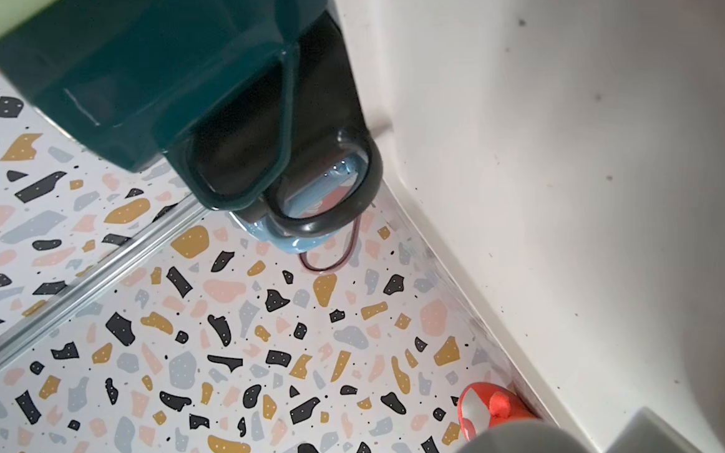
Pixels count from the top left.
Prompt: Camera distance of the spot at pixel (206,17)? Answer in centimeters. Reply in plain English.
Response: The distance between the lens and the spot at pixel (206,17) is 16.6 centimeters.

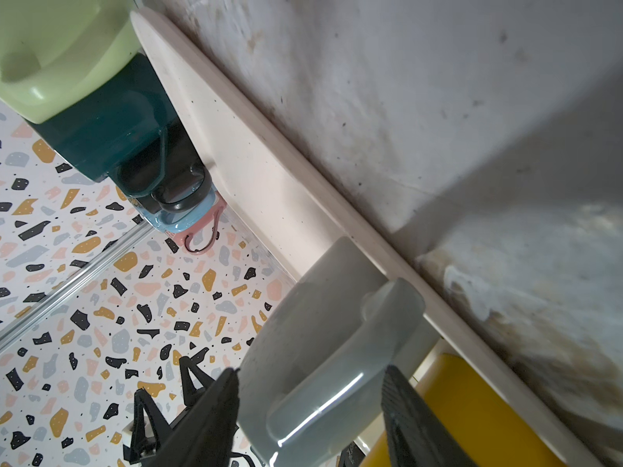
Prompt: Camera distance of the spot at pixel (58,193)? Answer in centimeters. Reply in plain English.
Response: The distance between the lens and the spot at pixel (58,193) is 55.5 centimeters.

